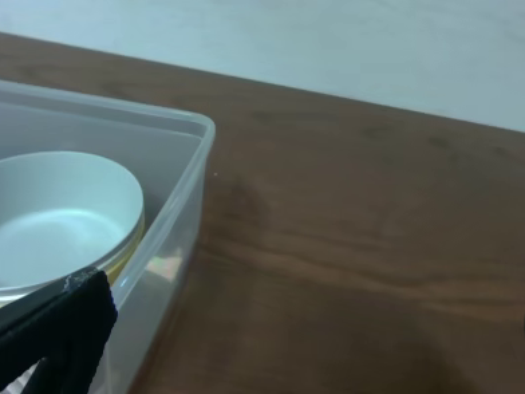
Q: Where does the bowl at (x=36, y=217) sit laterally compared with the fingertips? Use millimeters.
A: left by 190 mm
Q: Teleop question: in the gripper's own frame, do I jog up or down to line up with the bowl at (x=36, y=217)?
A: down
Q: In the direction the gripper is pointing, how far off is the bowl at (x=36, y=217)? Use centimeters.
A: 17.6 cm
